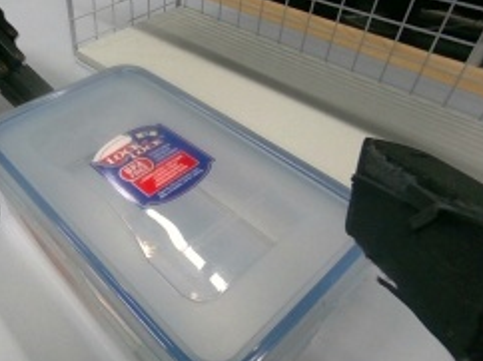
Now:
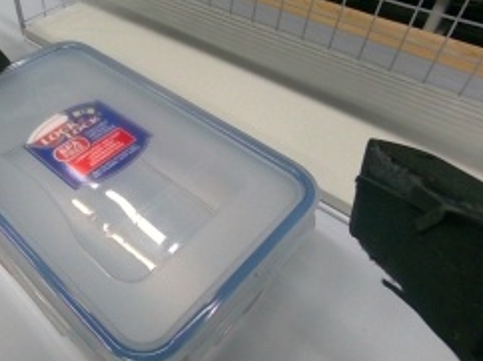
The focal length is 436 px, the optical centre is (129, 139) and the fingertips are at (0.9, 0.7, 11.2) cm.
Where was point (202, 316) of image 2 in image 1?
[270, 341]
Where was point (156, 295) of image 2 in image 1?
[224, 317]
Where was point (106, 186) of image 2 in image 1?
[172, 207]
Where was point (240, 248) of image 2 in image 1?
[308, 277]
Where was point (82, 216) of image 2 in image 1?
[149, 234]
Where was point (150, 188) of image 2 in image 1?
[212, 213]
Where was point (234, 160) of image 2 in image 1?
[296, 190]
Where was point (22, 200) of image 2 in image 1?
[89, 215]
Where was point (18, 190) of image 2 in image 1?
[85, 205]
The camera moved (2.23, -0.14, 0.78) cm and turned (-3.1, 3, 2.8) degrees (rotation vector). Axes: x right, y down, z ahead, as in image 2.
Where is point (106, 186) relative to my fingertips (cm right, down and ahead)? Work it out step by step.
Match in image 1: (172, 207)
Lens distortion: small
Without the rotation = (172, 207) rotated by (3.1, -3, -2.8) degrees = (151, 181)
Parallax in x = 151 - 106 = 45 px
Pixels from centre = 151 - 129 = 22 px
Depth = (focal length * move right - pixels from centre * move ahead) / parallax = (436 * 2.23 - 22 * 0.78) / 45 = (972.28 - 17.16) / 45 = 955.12 / 45 = 21.2 cm
Right of the camera = (x - centre x) * depth / focal length = (106 - 129) * 21.2 / 436 = -1.1 cm
Down from the camera = (y - centre y) * depth / focal length = (186 - 139) * 21.2 / 436 = 2.3 cm
From the fingertips = (right, down, depth) - fingertips = (-1.1, 2.3, 21.2) - (0.9, 0.7, 11.2) = (-2.0, 1.6, 10.0) cm
Between the fingers? no
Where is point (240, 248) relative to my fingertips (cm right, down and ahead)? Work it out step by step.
Match in image 1: (308, 277)
Lens distortion: small
Without the rotation = (308, 277) rotated by (3.1, -3, -2.8) degrees = (285, 241)
Parallax in x = 285 - 240 = 45 px
Pixels from centre = 285 - 129 = 156 px
Depth = (focal length * move right - pixels from centre * move ahead) / parallax = (436 * 2.23 - 156 * 0.78) / 45 = (972.28 - 121.68) / 45 = 850.6 / 45 = 18.9 cm
Right of the camera = (x - centre x) * depth / focal length = (240 - 129) * 18.9 / 436 = 4.8 cm
Down from the camera = (y - centre y) * depth / focal length = (248 - 139) * 18.9 / 436 = 4.7 cm
From the fingertips = (right, down, depth) - fingertips = (4.8, 4.7, 18.9) - (0.9, 0.7, 11.2) = (3.9, 4.0, 7.7) cm
Between the fingers? no
